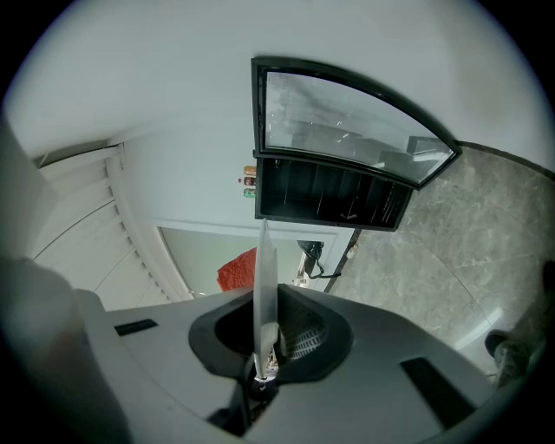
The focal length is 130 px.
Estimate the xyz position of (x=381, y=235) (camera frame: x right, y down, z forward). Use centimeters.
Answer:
(90.0, 12.8, 96.5)

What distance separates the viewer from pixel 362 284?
3.592 ft

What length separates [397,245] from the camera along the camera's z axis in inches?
30.69

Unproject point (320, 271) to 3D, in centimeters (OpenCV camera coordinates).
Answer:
(51.9, 62.3, 149.4)

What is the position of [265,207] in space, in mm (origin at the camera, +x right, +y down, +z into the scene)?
(-72, -79, 778)

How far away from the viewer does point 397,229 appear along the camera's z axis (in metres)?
0.799

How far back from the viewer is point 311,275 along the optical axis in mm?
1542

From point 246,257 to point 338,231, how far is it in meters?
1.239

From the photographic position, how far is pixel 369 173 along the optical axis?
50.6 centimetres

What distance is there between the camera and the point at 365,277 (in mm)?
1067

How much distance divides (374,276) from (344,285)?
50.7cm

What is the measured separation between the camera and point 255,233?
1.168 meters

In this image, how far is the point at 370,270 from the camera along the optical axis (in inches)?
40.24

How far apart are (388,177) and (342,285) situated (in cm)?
139.8

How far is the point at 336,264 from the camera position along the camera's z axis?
144.4 centimetres

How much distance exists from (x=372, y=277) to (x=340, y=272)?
1.836 feet
